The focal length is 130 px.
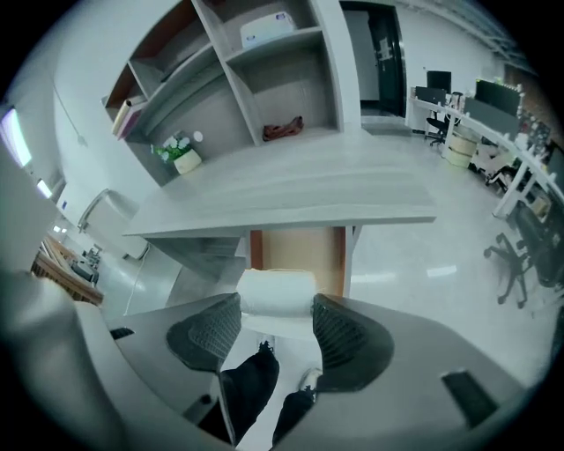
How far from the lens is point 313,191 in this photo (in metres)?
0.17

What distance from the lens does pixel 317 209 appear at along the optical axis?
0.489 feet

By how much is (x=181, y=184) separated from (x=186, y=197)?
18.6cm

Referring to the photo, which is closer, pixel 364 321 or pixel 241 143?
pixel 364 321

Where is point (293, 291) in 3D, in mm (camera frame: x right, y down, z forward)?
(10, 52, 103)

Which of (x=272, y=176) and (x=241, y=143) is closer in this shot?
(x=272, y=176)

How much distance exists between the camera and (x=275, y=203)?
179 mm

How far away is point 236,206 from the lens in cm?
20.7

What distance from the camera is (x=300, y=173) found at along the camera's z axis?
0.676 ft

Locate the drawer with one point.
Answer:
[295,250]

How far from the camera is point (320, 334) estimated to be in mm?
87

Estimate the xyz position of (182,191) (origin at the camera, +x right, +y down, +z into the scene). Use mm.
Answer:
(-315, -116, 364)

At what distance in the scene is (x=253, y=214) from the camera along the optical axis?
0.18 metres

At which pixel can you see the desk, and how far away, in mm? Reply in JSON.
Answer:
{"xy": [290, 198], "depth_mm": 175}

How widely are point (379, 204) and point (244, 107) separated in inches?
15.31

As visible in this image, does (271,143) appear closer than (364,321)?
No

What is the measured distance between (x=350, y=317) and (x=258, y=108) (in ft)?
1.73

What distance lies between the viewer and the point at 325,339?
0.261 feet

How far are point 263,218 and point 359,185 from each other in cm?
12.8
